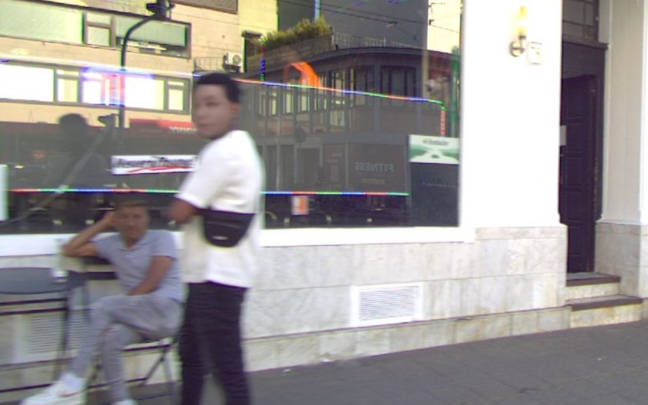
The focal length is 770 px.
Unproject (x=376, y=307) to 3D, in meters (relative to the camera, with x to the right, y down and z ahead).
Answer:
(0.42, 0.77, 5.88)

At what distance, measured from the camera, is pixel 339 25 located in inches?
358

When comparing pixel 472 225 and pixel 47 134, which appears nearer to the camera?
pixel 47 134

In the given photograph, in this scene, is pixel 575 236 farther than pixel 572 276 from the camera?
Yes

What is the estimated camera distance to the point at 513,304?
257 inches

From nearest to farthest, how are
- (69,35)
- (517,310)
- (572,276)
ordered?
1. (517,310)
2. (572,276)
3. (69,35)

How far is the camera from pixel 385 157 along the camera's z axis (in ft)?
19.5

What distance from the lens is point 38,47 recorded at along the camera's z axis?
1176 cm

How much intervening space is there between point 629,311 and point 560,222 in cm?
138

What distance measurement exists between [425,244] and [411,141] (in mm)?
796

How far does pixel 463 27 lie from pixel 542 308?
245cm

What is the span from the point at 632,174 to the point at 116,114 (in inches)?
199

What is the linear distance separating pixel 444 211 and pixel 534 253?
3.42ft

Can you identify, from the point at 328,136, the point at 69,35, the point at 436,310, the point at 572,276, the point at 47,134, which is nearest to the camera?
the point at 47,134

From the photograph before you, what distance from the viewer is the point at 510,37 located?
6.48 m

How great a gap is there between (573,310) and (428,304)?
1.61 meters

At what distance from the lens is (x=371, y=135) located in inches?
229

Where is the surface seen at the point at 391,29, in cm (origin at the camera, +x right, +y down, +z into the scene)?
(76, -181, 835)

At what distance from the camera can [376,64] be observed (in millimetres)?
8438

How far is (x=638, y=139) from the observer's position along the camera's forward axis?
7408 millimetres

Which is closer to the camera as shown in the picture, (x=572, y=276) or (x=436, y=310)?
(x=436, y=310)

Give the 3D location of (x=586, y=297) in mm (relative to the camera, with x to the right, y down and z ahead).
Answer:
(2550, 889, 7139)

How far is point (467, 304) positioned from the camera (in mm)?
6304
